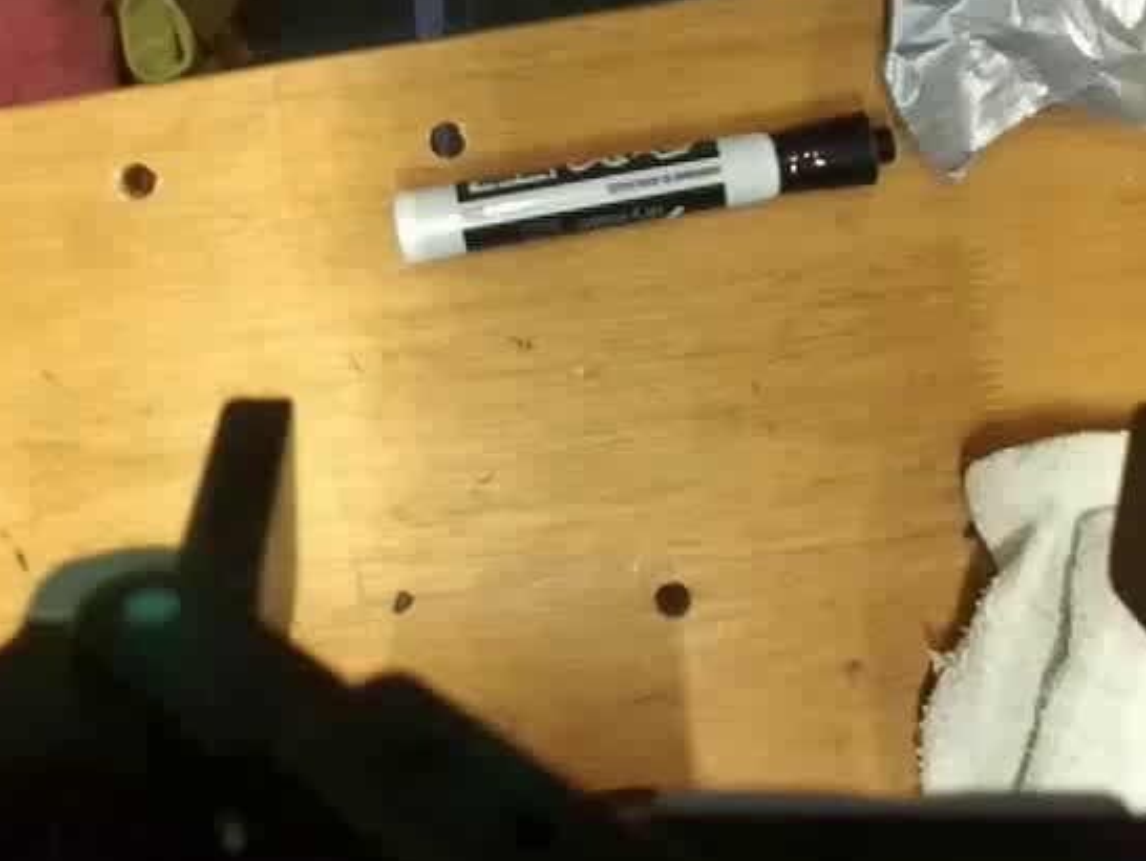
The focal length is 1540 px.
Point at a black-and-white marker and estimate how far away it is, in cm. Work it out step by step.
Location: (626, 192)
Edges: (395, 230), (894, 144)
Size in pixels = √((894 - 395)² + (230 - 144)²) = 506 px
Real size ≈ 12.0 cm
Distance from the camera = focal length × real size / size in pixels = 1540 × 12.0 / 506 = 36.5 cm
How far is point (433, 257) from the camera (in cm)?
37.6
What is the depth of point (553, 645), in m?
0.401
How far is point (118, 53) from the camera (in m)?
1.220
